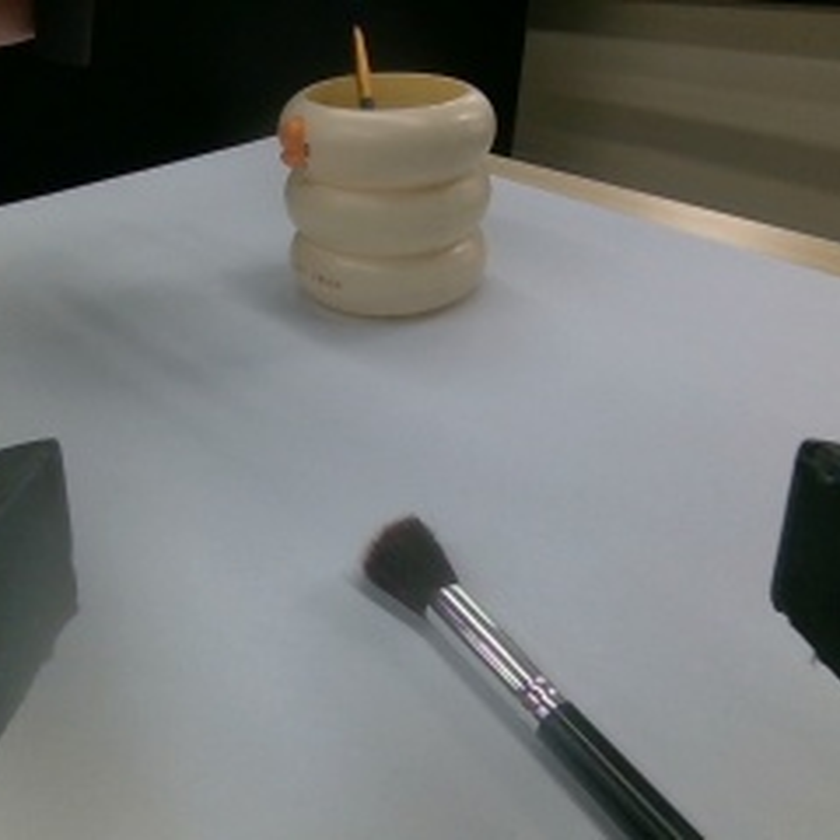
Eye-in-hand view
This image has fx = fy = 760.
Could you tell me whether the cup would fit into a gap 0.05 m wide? No.
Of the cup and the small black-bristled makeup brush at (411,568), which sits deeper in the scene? The cup lies farther out.
